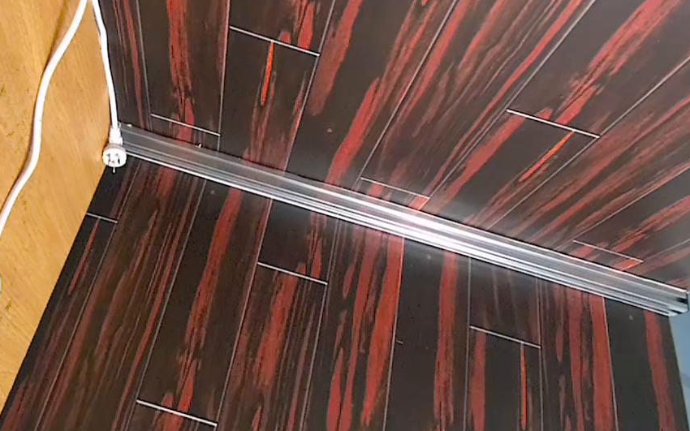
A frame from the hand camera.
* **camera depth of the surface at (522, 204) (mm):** 857
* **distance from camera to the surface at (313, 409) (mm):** 783
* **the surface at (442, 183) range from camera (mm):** 839
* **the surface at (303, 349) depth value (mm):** 812
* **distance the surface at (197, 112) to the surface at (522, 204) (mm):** 487
